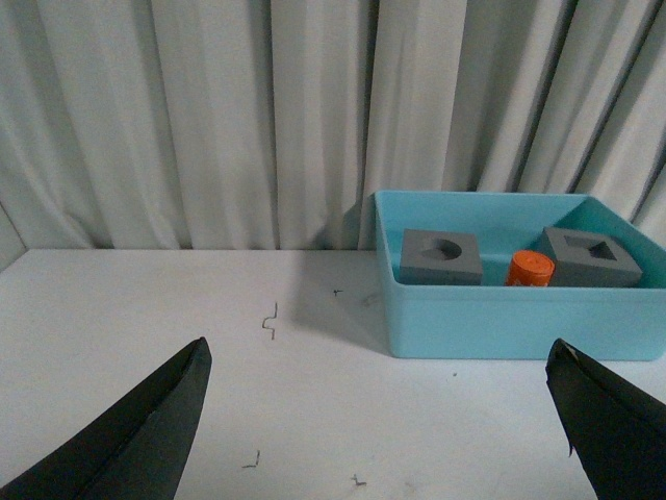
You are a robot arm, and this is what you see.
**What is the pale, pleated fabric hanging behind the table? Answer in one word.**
Curtain

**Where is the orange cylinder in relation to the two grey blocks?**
Between the two grey blocks

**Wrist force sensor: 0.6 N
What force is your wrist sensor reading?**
My wrist force sensor reads 0.6 N.

**Compute the norm of the vector from the spot at pixel (249, 313) to the orange cylinder located at (532, 269). Answer in mm.**
Roughly 332 millimeters

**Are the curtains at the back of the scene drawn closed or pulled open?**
The curtains are drawn closed.

